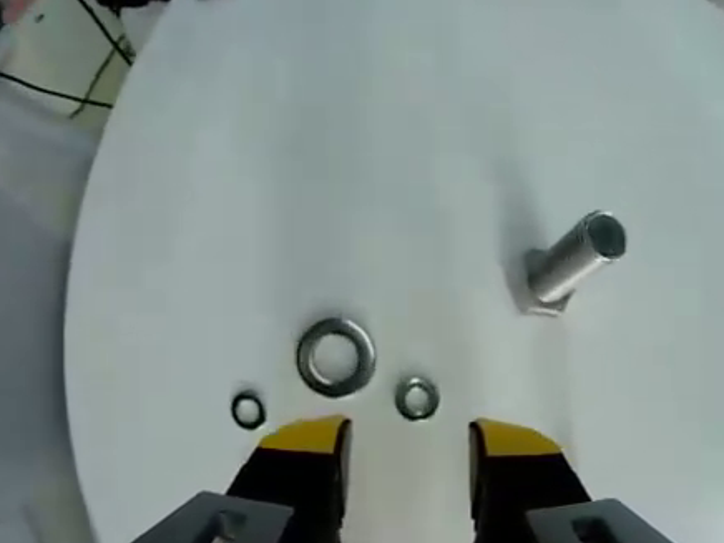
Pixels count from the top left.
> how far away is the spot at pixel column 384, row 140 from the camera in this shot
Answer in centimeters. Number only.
19.0
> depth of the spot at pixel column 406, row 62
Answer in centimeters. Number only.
20.9
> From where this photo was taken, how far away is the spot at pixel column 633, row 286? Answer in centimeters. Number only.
14.9
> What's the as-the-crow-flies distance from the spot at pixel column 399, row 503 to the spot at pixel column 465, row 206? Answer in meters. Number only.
0.150
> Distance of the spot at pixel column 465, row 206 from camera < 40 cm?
yes
